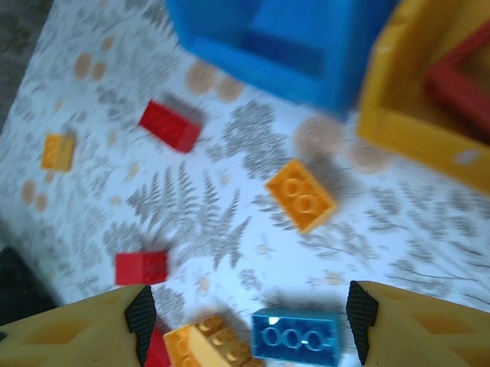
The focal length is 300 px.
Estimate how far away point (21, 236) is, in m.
0.435
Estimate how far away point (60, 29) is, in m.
0.455
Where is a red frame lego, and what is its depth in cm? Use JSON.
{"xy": [162, 121], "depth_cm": 30.3}
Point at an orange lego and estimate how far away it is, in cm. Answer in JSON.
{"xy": [295, 187], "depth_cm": 22.2}
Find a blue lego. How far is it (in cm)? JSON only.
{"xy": [300, 336], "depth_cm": 21.2}
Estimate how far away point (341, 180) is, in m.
0.234
